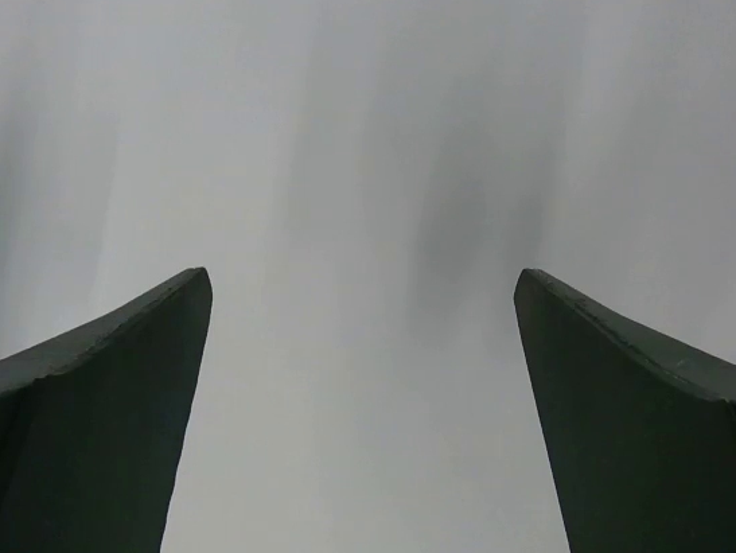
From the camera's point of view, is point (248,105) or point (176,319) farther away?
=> point (248,105)
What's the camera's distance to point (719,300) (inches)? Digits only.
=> 10.9
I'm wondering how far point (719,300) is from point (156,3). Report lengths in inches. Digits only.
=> 18.0
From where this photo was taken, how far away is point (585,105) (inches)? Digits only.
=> 11.9
